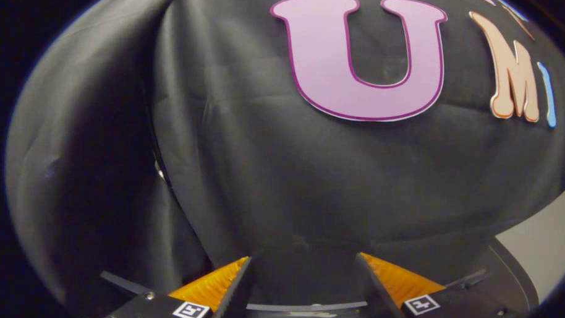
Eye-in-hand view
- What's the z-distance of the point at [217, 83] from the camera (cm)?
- 27.8 centimetres
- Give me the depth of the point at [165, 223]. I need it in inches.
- 12.5 inches
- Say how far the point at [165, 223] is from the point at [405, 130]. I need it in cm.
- 44.4 centimetres
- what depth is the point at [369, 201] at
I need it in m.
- 0.298 metres
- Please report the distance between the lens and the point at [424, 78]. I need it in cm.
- 21.0 centimetres
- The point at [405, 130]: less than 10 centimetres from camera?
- nope
